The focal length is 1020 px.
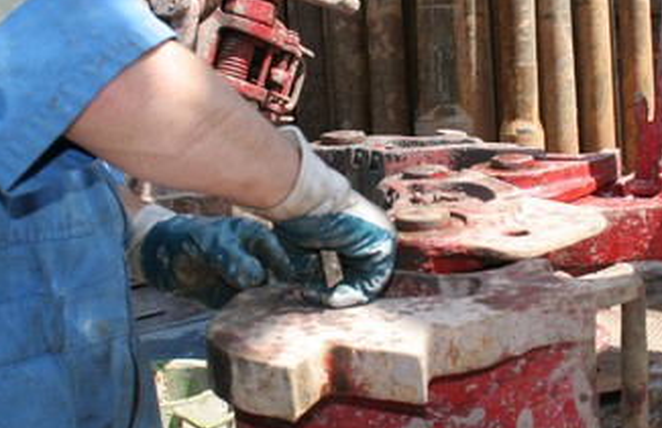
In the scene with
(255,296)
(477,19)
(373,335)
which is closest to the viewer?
(373,335)

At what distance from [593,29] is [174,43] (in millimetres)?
5690

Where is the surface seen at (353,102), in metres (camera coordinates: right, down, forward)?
(0.14, -0.68, 6.23)

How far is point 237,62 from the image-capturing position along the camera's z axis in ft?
14.3

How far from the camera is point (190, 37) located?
388 centimetres

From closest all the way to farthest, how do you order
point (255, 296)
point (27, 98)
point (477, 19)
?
point (27, 98) → point (255, 296) → point (477, 19)

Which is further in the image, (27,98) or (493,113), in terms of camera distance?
(493,113)

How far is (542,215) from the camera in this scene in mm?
2161

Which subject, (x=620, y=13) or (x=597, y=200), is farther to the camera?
(x=620, y=13)

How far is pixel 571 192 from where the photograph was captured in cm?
255

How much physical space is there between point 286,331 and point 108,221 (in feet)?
1.59

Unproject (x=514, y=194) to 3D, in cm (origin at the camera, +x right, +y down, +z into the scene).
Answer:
(42, -4, 233)

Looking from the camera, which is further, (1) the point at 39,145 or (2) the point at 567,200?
(2) the point at 567,200

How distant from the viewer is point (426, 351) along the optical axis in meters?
1.54

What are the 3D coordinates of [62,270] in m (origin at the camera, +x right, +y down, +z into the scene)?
(-0.45, 0.09, 1.78)

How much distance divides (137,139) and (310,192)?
32cm

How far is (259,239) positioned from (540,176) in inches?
33.5

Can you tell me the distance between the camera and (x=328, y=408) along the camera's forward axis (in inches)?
67.2

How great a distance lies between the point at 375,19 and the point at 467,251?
13.7ft

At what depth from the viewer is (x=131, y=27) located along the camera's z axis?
132 cm

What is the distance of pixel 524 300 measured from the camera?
5.54ft

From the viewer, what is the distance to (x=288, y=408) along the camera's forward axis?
1506 mm

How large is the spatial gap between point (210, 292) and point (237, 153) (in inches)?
35.7
